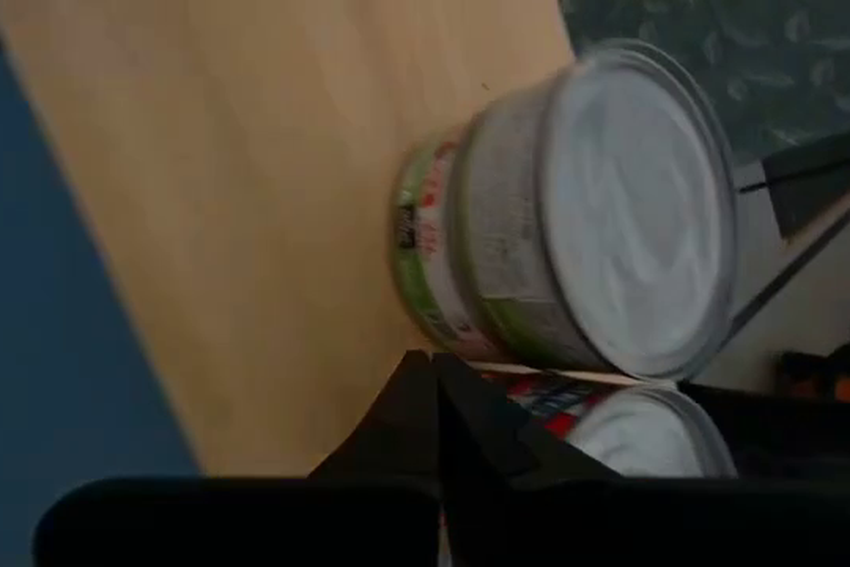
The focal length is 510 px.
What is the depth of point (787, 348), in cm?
231.0
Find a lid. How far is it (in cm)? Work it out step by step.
Pixel: (635, 167)
Opposite edges: (637, 43), (637, 375)
Apparent size = 375 - 43 = 332 px
Real size ~ 8.2 cm
Distance from the camera = focal length * real size / apparent size = 510 * 8.2 / 332 = 12.6 cm
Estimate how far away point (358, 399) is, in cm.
15.2
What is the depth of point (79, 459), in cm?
24.0
